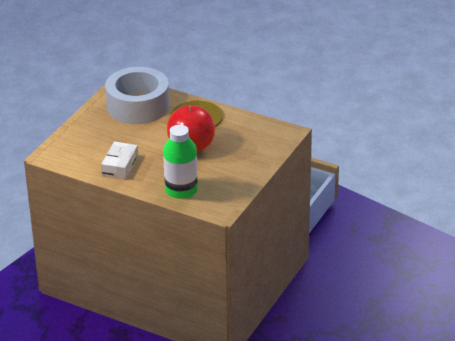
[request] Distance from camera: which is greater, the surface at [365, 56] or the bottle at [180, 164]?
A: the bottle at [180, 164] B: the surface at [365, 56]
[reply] B
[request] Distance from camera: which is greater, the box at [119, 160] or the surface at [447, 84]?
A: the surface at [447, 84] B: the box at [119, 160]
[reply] A
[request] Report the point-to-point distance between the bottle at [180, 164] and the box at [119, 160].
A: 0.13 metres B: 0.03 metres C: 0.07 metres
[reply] A
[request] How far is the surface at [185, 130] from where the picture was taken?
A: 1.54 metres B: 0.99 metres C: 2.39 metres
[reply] C
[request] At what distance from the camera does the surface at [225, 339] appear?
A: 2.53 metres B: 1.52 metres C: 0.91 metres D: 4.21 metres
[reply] A
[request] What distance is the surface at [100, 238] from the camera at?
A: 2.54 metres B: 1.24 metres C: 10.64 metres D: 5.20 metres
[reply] A
